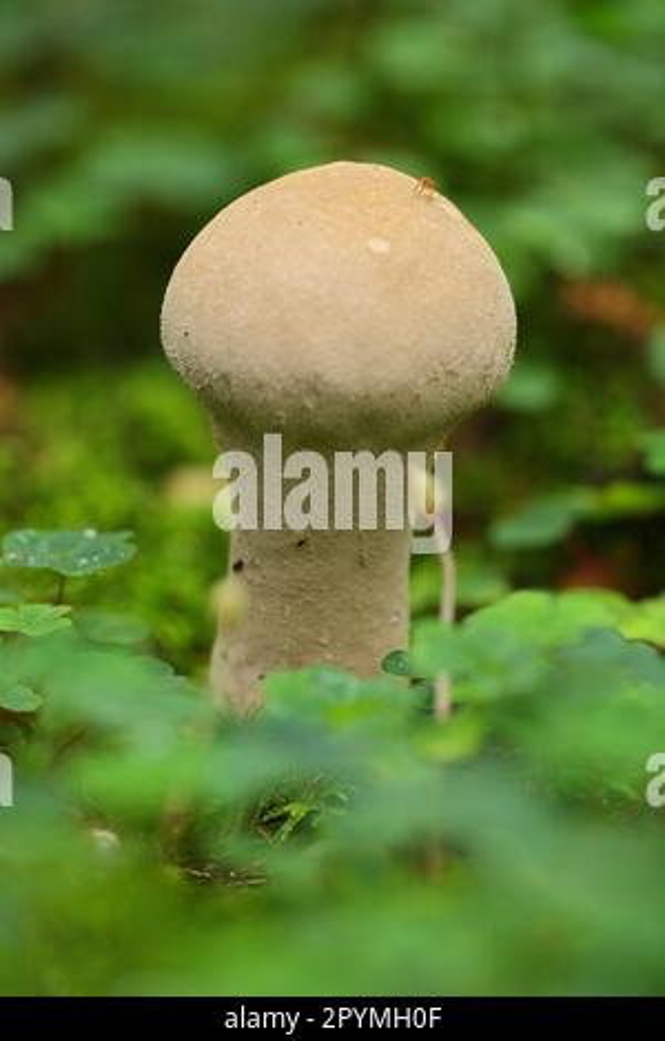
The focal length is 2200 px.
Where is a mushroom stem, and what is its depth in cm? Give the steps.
Pixel: (311, 605)
Edges: (213, 661), (408, 552)
Span in pixels = sqrt((408 - 213)^2 + (661 - 552)^2) = 223 px
Real span ≈ 4.1 cm
Distance from the camera = focal length * real span / span in pixels = 2200 * 4.1 / 223 = 40.4 cm
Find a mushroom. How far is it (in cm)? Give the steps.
Pixel: (331, 379)
Edges: (251, 707), (357, 167)
Span in pixels = sqrt((357 - 251)^2 + (707 - 167)^2) = 550 px
Real span ≈ 9.3 cm
Distance from the camera = focal length * real span / span in pixels = 2200 * 9.3 / 550 = 37.2 cm
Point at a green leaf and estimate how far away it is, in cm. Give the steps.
Pixel: (541, 521)
Edges: (493, 541), (590, 497)
Span in pixels = sqrt((590 - 493)^2 + (541 - 497)^2) = 107 px
Real span ≈ 2.5 cm
Distance from the camera = focal length * real span / span in pixels = 2200 * 2.5 / 107 = 51.4 cm
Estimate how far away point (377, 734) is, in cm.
31.5
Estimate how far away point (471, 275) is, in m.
0.374
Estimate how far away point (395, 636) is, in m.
0.415
